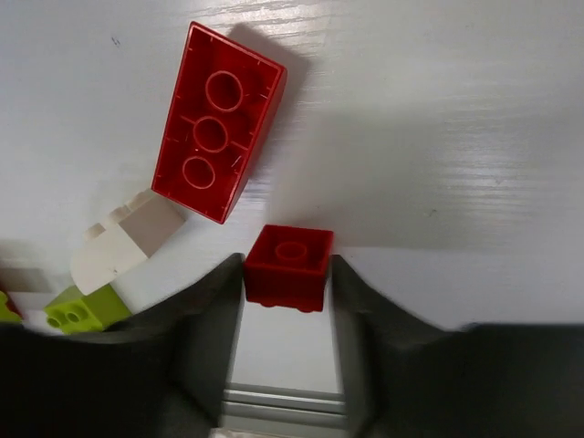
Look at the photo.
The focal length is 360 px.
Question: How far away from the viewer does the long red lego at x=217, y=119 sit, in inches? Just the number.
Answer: 4.7

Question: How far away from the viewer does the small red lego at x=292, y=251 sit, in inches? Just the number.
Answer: 5.5

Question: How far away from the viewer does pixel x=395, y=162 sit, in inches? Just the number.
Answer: 5.4

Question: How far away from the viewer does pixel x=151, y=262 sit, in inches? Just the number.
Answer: 7.4

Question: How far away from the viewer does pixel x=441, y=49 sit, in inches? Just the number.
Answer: 4.6

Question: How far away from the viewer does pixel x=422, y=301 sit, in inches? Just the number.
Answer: 6.5

